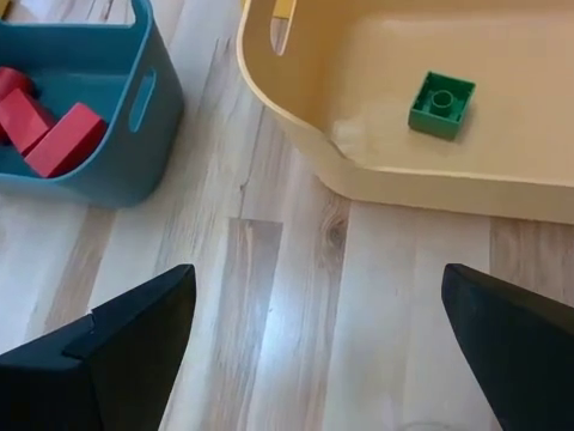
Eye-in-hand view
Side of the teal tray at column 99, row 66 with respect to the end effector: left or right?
left
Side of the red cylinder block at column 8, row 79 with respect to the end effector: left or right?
left
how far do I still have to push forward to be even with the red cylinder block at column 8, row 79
24.8cm
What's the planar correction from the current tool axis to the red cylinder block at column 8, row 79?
left 24.3cm, up 5.5cm
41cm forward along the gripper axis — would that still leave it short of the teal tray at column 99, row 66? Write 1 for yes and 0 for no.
0
